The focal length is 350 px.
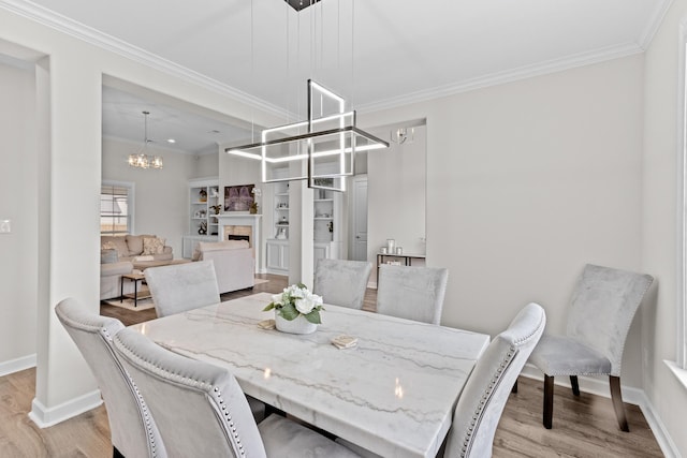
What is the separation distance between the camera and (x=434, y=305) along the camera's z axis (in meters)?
2.18

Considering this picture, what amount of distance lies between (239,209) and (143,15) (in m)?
5.87

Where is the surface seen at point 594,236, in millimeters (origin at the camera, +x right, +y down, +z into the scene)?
(1911, 57, 2631)

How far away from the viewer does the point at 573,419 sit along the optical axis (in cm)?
227

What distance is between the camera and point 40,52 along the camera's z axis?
2.14 meters

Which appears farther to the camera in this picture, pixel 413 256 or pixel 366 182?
pixel 366 182

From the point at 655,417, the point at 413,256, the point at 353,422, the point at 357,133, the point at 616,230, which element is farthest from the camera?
the point at 413,256

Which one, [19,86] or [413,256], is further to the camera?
[413,256]

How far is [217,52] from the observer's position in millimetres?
2617

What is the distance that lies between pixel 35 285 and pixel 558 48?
473cm

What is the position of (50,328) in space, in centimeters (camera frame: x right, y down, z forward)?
(-189, 65, 223)

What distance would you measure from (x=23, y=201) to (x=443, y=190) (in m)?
3.75

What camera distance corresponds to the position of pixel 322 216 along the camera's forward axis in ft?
25.0

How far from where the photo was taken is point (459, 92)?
3168 millimetres

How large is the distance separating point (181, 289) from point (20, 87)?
2463 millimetres

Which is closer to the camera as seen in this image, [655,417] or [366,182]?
[655,417]

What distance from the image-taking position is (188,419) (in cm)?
84

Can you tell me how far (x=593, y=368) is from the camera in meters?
2.12

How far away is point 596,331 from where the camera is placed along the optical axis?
2.31 meters

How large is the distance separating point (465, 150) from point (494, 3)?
1306mm

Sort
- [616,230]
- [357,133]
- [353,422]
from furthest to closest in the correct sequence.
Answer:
1. [616,230]
2. [357,133]
3. [353,422]

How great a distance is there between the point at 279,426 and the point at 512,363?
89cm

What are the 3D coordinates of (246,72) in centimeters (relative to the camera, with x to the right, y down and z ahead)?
(-84, -135, 297)
